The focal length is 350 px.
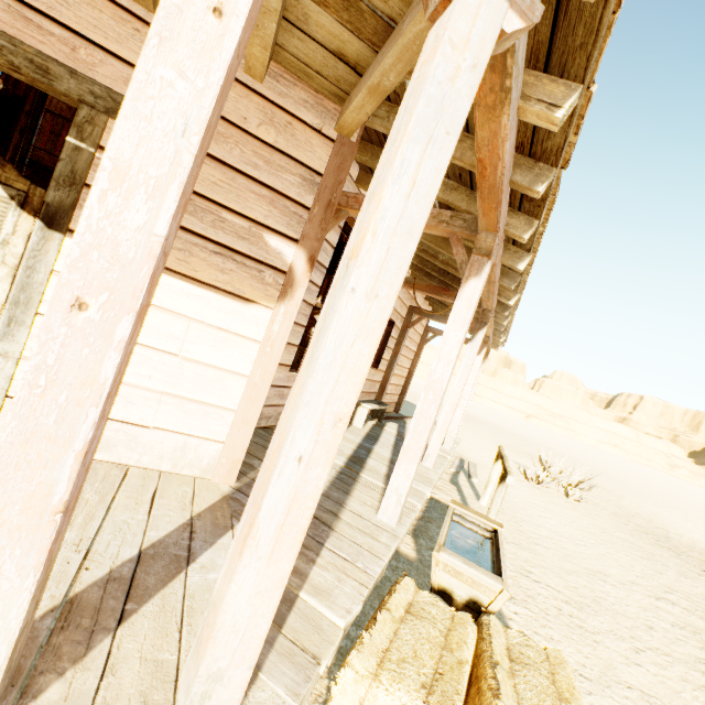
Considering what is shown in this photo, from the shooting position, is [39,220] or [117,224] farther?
[39,220]

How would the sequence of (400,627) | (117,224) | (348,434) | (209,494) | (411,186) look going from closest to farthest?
(117,224)
(411,186)
(400,627)
(209,494)
(348,434)

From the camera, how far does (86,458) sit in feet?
3.07

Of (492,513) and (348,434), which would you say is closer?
(492,513)

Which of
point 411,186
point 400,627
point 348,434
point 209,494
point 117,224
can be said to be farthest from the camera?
point 348,434

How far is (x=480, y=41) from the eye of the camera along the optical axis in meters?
1.13

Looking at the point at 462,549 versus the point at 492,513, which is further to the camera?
the point at 492,513

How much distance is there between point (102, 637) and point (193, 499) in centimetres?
107

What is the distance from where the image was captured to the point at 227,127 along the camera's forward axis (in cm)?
237

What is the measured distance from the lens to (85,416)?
0.88 metres

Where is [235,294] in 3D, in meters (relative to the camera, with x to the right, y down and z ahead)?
(-0.85, -0.42, 2.54)

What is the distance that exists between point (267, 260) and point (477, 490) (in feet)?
20.8

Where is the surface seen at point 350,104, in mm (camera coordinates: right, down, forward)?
(-11, -1634, 2318)

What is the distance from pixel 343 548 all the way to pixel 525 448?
20.0 m

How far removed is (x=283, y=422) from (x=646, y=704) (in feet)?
12.3

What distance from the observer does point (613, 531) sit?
7.79m

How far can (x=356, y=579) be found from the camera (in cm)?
214

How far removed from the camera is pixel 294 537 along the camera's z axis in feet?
3.74

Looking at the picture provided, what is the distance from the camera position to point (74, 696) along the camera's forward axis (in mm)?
1083

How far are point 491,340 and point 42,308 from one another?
28.5ft

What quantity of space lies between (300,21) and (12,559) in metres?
2.73

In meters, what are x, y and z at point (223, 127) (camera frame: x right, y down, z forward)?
(-0.87, -1.51, 2.36)

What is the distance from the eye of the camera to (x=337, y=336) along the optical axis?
110 cm
